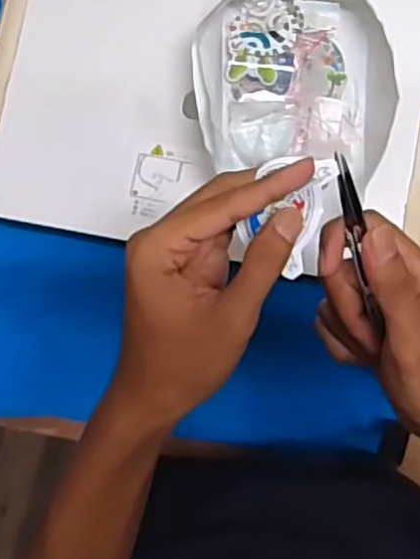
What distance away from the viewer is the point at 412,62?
0.530m

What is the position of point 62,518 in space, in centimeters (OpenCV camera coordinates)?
(-7.1, 11.5, 37.1)

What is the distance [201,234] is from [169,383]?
0.074 metres

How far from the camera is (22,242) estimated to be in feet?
2.240

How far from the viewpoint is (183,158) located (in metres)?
0.554

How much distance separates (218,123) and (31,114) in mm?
173

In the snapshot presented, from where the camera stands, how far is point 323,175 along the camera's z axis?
0.339 m

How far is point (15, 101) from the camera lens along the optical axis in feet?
1.877

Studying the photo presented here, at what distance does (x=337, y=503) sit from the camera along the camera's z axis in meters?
0.432

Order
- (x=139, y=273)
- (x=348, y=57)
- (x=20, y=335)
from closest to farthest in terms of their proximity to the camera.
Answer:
1. (x=139, y=273)
2. (x=348, y=57)
3. (x=20, y=335)

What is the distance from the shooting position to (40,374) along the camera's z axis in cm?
73.7

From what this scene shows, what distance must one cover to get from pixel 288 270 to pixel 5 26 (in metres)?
0.371

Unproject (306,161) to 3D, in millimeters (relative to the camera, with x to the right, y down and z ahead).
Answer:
(48, -60, 335)

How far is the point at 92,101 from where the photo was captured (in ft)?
1.850

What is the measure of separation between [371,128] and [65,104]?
0.843 feet

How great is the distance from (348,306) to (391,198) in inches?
7.56

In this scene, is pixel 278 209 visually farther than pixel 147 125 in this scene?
No

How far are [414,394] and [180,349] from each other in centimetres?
12.1

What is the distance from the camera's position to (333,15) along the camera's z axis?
0.527 metres

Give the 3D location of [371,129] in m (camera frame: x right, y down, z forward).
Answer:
(0.132, -0.122, 0.532)

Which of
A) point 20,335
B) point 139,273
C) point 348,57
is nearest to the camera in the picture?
point 139,273

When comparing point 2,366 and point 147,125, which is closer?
point 147,125
